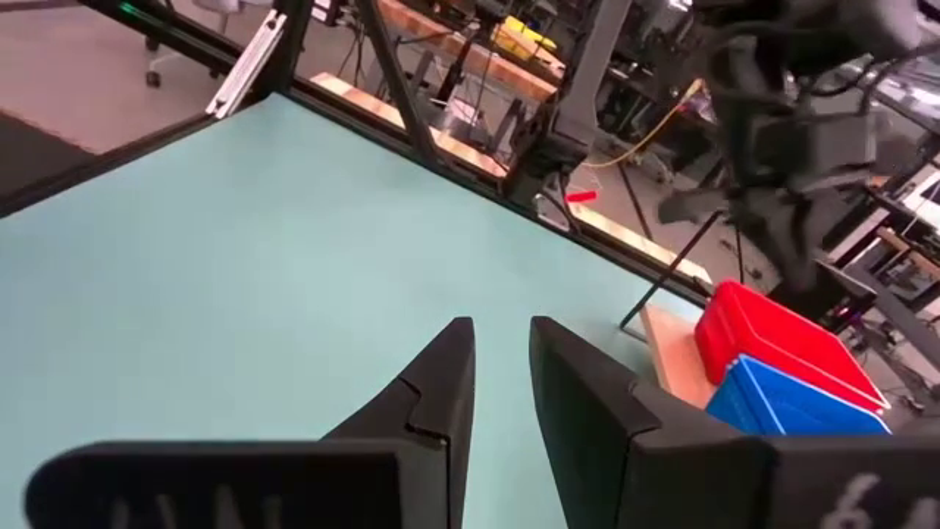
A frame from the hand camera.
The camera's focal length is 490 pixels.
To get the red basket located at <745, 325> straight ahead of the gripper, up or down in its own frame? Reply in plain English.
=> In gripper coordinates, pointing straight at the red basket located at <745, 325> requires the gripper to move down.
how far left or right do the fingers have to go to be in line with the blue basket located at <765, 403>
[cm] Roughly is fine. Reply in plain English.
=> Centering the tool tip on the blue basket located at <765, 403> calls for a sideways translation of 21 centimeters to the right.
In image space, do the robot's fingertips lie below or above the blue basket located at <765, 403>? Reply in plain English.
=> In the shot, the robot's fingertips are above the blue basket located at <765, 403>.
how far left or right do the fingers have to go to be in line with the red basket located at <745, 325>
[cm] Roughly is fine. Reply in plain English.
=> Centering the tool tip on the red basket located at <745, 325> calls for a sideways translation of 25 centimeters to the right.
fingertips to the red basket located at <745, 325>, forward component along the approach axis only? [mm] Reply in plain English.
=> The fingertips would draw level with the red basket located at <745, 325> after a forward move of 309 millimeters.
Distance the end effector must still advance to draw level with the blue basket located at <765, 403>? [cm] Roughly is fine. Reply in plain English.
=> The forward offset of the blue basket located at <765, 403> from the gripper's fingertips along the gripper's axis is 19 centimeters.
